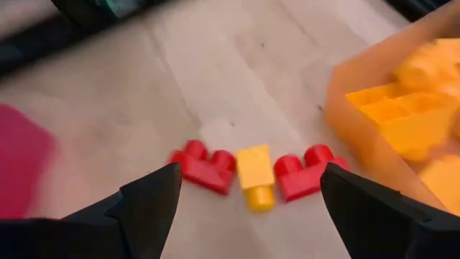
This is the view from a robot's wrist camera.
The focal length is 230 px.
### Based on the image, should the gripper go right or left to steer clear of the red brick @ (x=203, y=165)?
right

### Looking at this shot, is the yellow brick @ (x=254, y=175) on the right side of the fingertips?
yep

